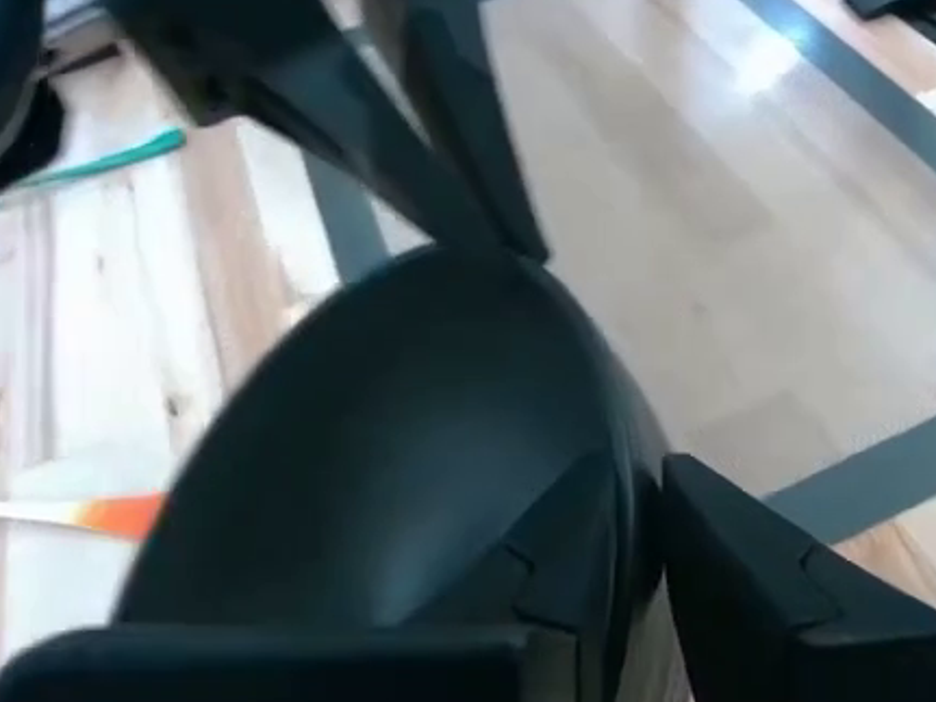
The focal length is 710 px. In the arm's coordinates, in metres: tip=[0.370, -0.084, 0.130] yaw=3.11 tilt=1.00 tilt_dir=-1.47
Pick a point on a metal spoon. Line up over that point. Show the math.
Metal spoon: at (122, 516)
Going straight down, the gripper lands at: (698, 690)
Offset right in the picture: about -0.226 m
Offset up in the picture: about 0.072 m
Picture right, in the arm's axes = (cos(yaw), sin(yaw)) = (cos(3.11), sin(3.11)) = (-1.000, 0.032)
Picture up, in the arm's axes = (-sin(yaw), cos(yaw)) = (-0.032, -1.000)
Move = offset right * picture right + offset up * picture up = -0.226 * (-1.000, 0.032) + 0.072 * (-0.032, -1.000) = (0.224, -0.079) m
Goal = tip + move = (0.370, -0.084) + (0.224, -0.079) = (0.594, -0.163) m
Length of the move = sqrt(0.224^2 + (-0.079)^2) = 0.238 m
Lined up already (within 0.02 m)? 0.238 >= 0.02, so no
